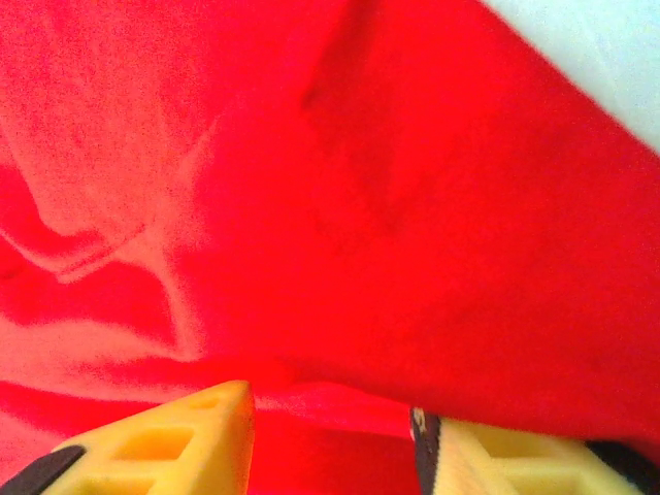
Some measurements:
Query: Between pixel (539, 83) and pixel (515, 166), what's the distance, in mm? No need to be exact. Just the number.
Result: 15
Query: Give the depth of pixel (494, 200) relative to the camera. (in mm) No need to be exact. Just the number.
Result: 77
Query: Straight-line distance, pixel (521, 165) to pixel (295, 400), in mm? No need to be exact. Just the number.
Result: 80
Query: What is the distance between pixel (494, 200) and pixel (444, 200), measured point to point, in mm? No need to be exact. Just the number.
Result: 9
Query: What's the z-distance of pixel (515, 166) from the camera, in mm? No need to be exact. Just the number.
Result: 75
